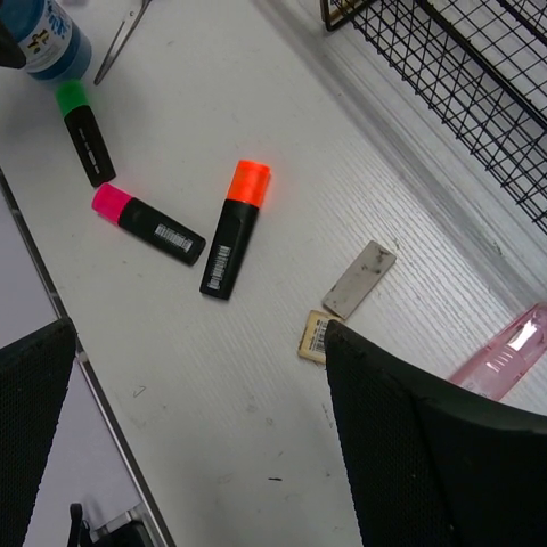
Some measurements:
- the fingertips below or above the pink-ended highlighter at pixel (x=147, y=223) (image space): Below
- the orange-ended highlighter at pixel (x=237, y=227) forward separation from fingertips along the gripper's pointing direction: 157 mm
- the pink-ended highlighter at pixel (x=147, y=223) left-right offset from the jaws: 51 mm left
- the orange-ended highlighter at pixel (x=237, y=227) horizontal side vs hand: Right
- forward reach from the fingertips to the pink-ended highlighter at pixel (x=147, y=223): 177 mm
